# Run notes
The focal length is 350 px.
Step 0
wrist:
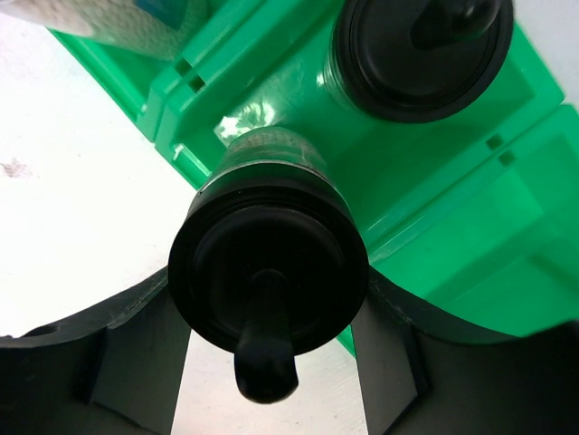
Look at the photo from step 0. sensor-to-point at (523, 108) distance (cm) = 15.9
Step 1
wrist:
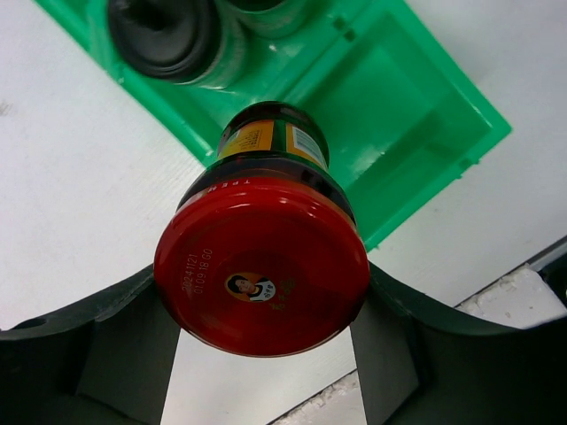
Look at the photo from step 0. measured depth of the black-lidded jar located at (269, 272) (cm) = 10.3
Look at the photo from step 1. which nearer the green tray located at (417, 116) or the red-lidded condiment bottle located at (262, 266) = red-lidded condiment bottle
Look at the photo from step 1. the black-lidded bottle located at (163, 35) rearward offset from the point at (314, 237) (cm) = 9.4
